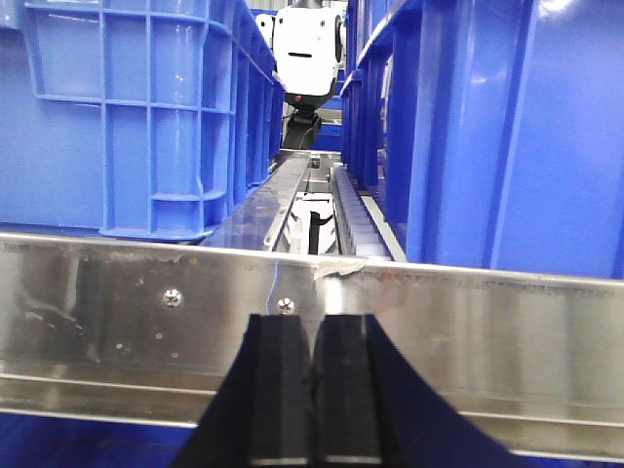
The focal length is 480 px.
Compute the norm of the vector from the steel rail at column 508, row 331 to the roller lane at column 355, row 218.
9.1 inches.
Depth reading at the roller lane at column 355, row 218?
18.0 inches.
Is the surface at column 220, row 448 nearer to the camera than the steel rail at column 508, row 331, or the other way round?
The surface at column 220, row 448.
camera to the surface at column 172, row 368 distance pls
9.6 inches.
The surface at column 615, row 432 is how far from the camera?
9.5 inches.
